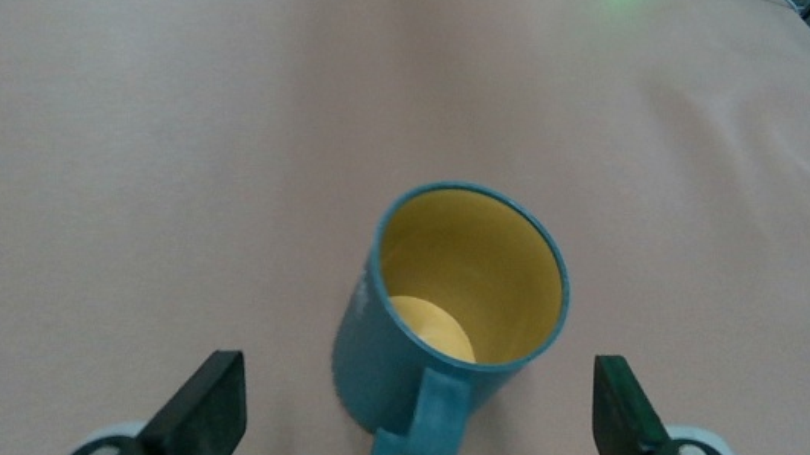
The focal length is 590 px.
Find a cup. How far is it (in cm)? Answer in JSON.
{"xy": [458, 303], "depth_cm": 30.4}
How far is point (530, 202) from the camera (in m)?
0.403
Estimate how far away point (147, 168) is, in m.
0.318
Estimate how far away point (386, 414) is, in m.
0.246
